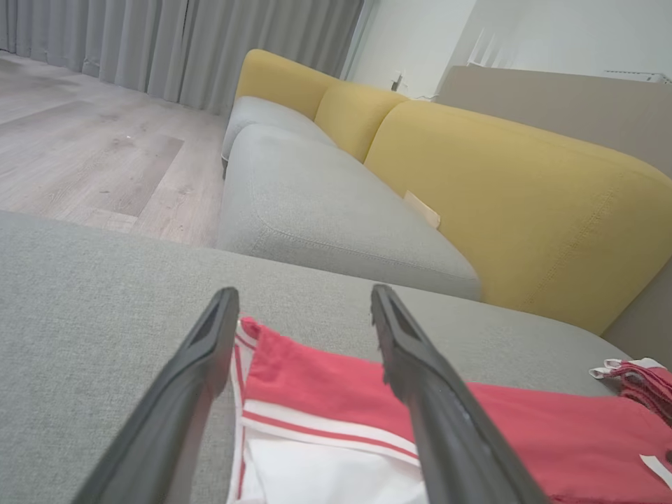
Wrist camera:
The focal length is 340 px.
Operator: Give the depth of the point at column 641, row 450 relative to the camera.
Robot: Around 31.1 centimetres.
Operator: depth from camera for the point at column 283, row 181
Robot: Around 79.8 centimetres.
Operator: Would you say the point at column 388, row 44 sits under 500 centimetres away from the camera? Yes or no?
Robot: Yes.
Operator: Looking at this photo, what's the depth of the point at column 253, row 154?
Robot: Around 102.5 centimetres.
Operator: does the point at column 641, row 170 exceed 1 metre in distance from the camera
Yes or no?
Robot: No.
